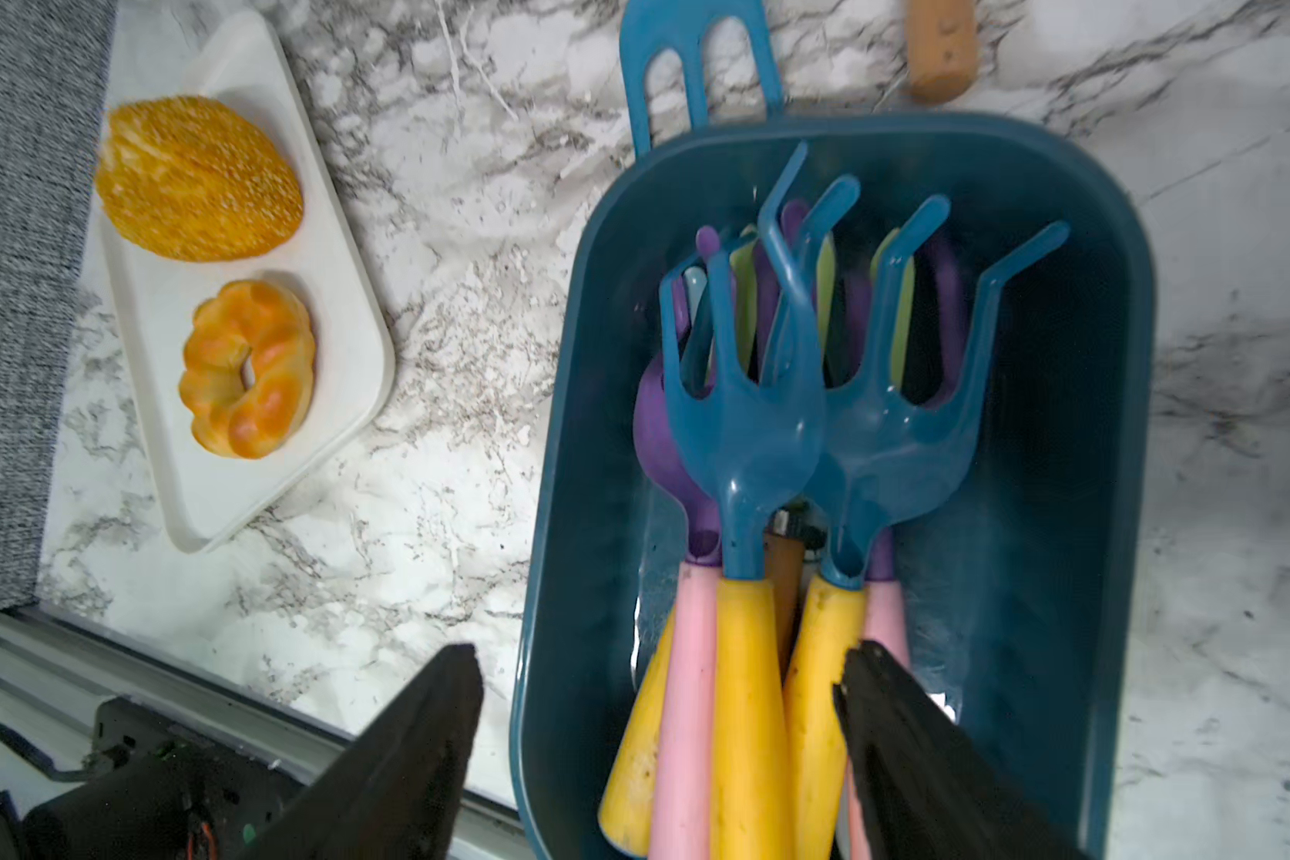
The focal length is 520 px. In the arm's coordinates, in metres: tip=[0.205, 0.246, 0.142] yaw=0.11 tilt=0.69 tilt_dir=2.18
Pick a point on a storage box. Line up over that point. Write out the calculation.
Storage box: at (1062, 495)
Spot straight below the gripper: (746, 591)
Error right in the picture ≈ 0.089 m
Error up in the picture ≈ 0.028 m
Picture right, in the arm's axes = (cos(yaw), sin(yaw)) = (cos(0.11), sin(0.11)) = (0.994, 0.110)
Picture up, in the arm's axes = (-sin(yaw), cos(yaw)) = (-0.110, 0.994)
Move = error right · picture right + error up · picture up = 0.089 · (0.994, 0.110) + 0.028 · (-0.110, 0.994) = (0.085, 0.038) m
Target = tip + move = (0.205, 0.246) + (0.085, 0.038) = (0.290, 0.284) m
Distance to move = √(0.085² + 0.038²) = 0.093 m
Lined up before the move (within 0.02 m)? 0.093 ≥ 0.02, so no
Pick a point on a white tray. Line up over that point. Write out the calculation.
White tray: at (210, 511)
Spot straight below the gripper: (746, 591)
Error right in the picture ≈ -0.385 m
Error up in the picture ≈ 0.001 m
Picture right, in the arm's axes = (cos(yaw), sin(yaw)) = (cos(0.11), sin(0.11)) = (0.994, 0.110)
Picture up, in the arm's axes = (-sin(yaw), cos(yaw)) = (-0.110, 0.994)
Move = error right · picture right + error up · picture up = -0.385 · (0.994, 0.110) + 0.001 · (-0.110, 0.994) = (-0.383, -0.041) m
Target = tip + move = (0.205, 0.246) + (-0.383, -0.041) = (-0.178, 0.205) m
Distance to move = √((-0.383)² + (-0.041)²) = 0.385 m
Lined up before the move (within 0.02 m)? 0.385 ≥ 0.02, so no
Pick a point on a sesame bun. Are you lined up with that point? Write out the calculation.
Sesame bun: at (195, 179)
Spot straight below the gripper: (746, 591)
Error right in the picture ≈ -0.342 m
Error up in the picture ≈ 0.193 m
Picture right, in the arm's axes = (cos(yaw), sin(yaw)) = (cos(0.11), sin(0.11)) = (0.994, 0.110)
Picture up, in the arm's axes = (-sin(yaw), cos(yaw)) = (-0.110, 0.994)
Move = error right · picture right + error up · picture up = -0.342 · (0.994, 0.110) + 0.193 · (-0.110, 0.994) = (-0.361, 0.154) m
Target = tip + move = (0.205, 0.246) + (-0.361, 0.154) = (-0.156, 0.400) m
Distance to move = √((-0.361)² + 0.154²) = 0.392 m
Lined up (within 0.02 m)? 0.392 ≥ 0.02, so no
